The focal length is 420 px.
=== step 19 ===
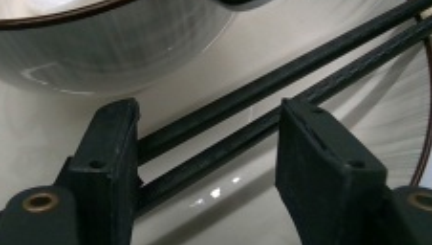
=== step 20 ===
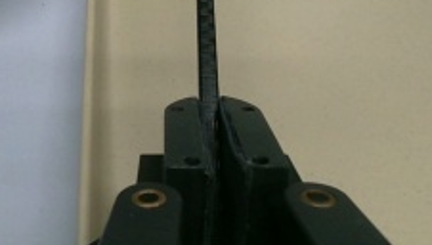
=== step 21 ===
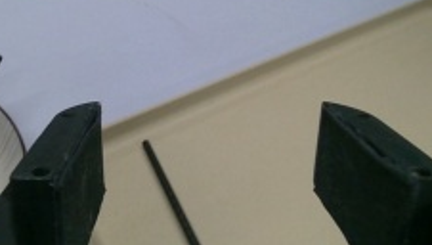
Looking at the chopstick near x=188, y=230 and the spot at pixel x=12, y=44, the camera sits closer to the chopstick near x=188, y=230.
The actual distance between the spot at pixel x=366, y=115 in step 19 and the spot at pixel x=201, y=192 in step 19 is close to 58 mm.
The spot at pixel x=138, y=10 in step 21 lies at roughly 343 mm from the camera.
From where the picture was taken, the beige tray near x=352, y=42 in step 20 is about 183 mm away.
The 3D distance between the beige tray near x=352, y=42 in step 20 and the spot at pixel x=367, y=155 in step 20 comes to 57 mm.
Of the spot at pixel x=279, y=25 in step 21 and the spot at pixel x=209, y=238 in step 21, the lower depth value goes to the spot at pixel x=209, y=238 in step 21.
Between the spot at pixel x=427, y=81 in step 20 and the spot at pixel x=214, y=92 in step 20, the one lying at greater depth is the spot at pixel x=427, y=81 in step 20.
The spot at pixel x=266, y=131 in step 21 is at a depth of 268 mm.
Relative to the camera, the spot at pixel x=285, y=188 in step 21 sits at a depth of 240 mm.
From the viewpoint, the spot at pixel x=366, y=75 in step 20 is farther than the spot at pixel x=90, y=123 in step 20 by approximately 54 mm.
